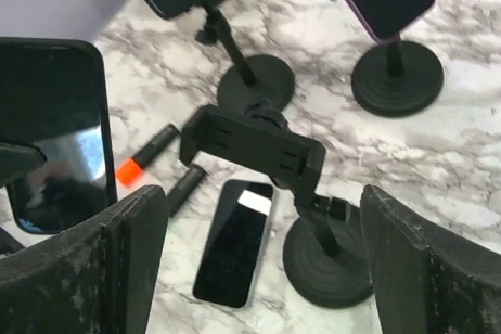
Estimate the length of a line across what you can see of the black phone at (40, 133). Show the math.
Actual size: about 7.3 cm
Opposite edges: (1, 140), (108, 122)
Size in pixels = sqrt((108 - 1)^2 + (140 - 122)^2) = 109 px
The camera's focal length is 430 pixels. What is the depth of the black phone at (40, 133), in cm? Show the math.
Distance = focal length * actual size / size in pixels = 430 * 7.3 / 109 = 28.8 cm
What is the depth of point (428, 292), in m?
0.084
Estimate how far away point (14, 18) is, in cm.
68.8
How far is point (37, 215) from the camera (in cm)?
31.8
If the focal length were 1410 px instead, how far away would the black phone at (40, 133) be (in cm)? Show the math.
Distance = focal length * actual size / size in pixels = 1410 * 7.3 / 109 = 94.4 cm
